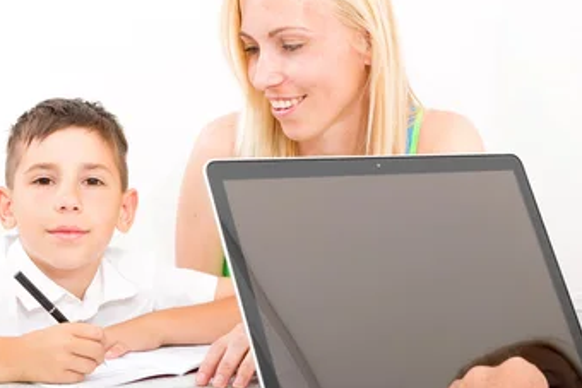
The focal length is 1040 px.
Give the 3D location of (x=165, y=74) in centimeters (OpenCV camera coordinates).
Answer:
(-29, -27, 236)

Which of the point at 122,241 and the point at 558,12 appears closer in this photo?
the point at 122,241

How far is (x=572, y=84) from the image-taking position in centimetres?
310

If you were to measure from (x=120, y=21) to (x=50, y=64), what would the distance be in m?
0.20

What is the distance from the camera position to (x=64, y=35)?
217 centimetres

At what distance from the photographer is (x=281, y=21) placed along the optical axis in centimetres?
173

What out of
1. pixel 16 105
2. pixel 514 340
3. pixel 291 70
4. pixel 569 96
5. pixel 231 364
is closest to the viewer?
pixel 514 340

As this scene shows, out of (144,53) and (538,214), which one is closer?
(538,214)

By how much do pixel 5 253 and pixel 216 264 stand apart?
612 millimetres

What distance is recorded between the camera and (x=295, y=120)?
69.9 inches

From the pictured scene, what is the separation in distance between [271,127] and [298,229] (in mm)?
1079

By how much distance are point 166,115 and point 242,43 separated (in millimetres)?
597

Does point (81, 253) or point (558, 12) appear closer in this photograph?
point (81, 253)

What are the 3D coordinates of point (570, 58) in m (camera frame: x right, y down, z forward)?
(0.82, -0.40, 3.10)

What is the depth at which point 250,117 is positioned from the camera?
1.82m

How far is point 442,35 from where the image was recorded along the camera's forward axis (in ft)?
9.81

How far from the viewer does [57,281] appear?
4.38 feet

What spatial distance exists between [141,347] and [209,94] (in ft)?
4.41

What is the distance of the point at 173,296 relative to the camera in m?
1.43

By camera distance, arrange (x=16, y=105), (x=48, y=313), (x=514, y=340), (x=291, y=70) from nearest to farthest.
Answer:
1. (x=514, y=340)
2. (x=48, y=313)
3. (x=291, y=70)
4. (x=16, y=105)

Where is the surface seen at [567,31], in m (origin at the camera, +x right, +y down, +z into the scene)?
(0.81, -0.48, 3.10)

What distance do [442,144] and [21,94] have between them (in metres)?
0.89

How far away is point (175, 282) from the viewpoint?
1433 millimetres
